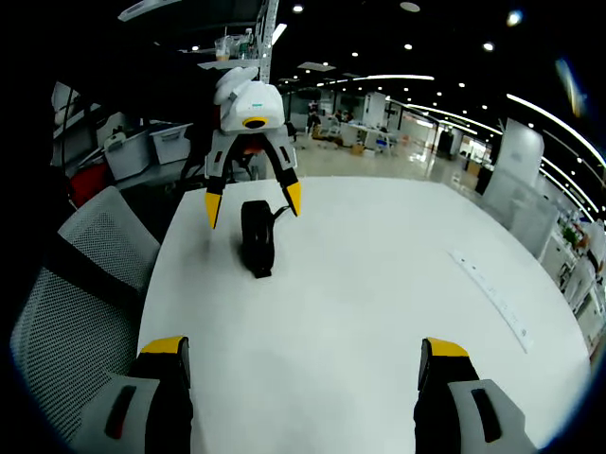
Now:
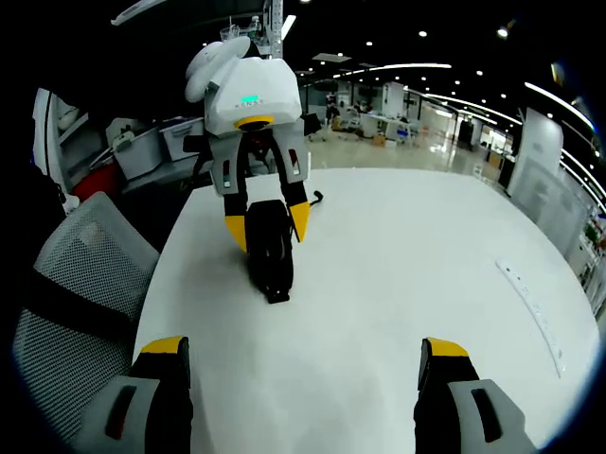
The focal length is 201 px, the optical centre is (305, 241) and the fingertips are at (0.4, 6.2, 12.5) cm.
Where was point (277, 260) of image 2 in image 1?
[263, 243]
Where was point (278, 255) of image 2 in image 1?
[264, 240]
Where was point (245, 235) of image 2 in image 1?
[241, 223]
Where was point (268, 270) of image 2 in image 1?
[257, 252]
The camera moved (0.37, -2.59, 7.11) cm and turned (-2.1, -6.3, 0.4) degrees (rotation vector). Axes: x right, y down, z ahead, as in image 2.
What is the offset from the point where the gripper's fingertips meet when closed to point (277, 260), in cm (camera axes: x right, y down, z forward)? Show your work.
Same point in image 1: (263, 243)
Lens distortion: small
Corrected for the turn = (263, 243) rotated by (2.1, 6.3, -0.4) degrees = (286, 236)
Shift in y = 236 − 260 = -24 px
Pixels from centre = 236 − 241 = -5 px
Depth = (focal length × move down − pixels from centre × move ahead) / shift = (201 × (-2.59) − (-5) × 7.11) / (-24) = (-520.59 − (-35.55)) / (-24) = -485.04 / (-24) = 20.2 cm
Right of the camera = (x − centre x) × depth / focal length = (277 − 305) × 20.2 / 201 = -2.8 cm
Down from the camera = (y − centre y) × depth / focal length = (260 − 241) × 20.2 / 201 = 1.9 cm
Offset = (right, down, depth) − fingertips = (-2.8, 1.9, 20.2) − (0.4, 6.2, 12.5) = (-3.2, -4.3, 7.7) cm
Between the fingers? no
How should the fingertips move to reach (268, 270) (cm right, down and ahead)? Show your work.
Same point in image 1: (257, 252)
Lens distortion: small
Corrected for the turn = (257, 252) rotated by (2.1, 6.3, -0.4) degrees = (280, 245)
Shift in y = 245 − 270 = -25 px
Pixels from centre = 245 − 241 = 4 px
Depth = (focal length × move down − pixels from centre × move ahead) / shift = (201 × (-2.59) − 4 × 7.11) / (-25) = (-520.59 − 28.44) / (-25) = -549.03 / (-25) = 22.0 cm
Right of the camera = (x − centre x) × depth / focal length = (268 − 305) × 22.0 / 201 = -4.0 cm
Down from the camera = (y − centre y) × depth / focal length = (270 − 241) × 22.0 / 201 = 3.2 cm
Offset = (right, down, depth) − fingertips = (-4.0, 3.2, 22.0) − (0.4, 6.2, 12.5) = (-4.4, -3.0, 9.5) cm
Between the fingers? no
